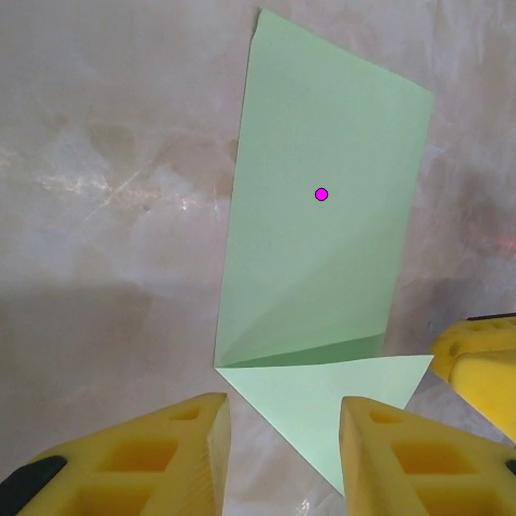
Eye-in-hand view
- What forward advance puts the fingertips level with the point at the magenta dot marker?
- About 6.9 cm.
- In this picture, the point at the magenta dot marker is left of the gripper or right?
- Pretty sure it's right.
